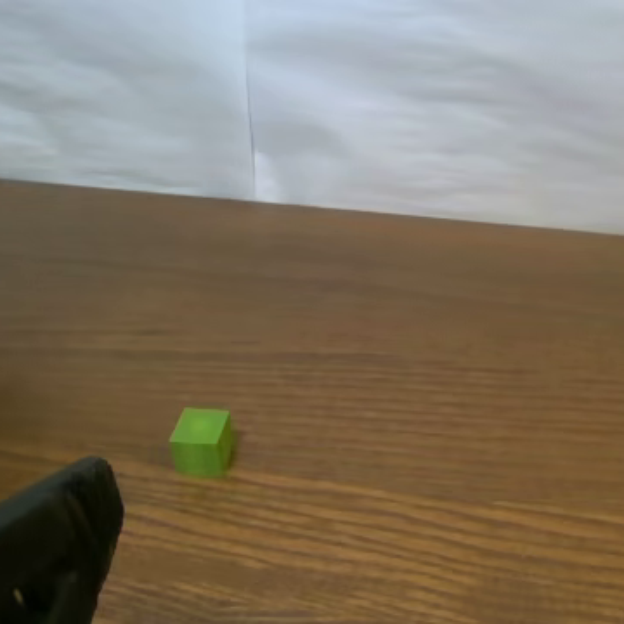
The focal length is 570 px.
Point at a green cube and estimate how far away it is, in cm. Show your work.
Location: (201, 441)
Edge pixels: (201, 409), (201, 475)
Size in pixels = 475 - 409 = 66 px
Physical size ≈ 3.6 cm
Distance = focal length * physical size / size in pixels = 570 * 3.6 / 66 = 31.1 cm
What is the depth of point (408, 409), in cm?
37.1
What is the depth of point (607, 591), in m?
0.267
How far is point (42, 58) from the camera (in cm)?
59.9
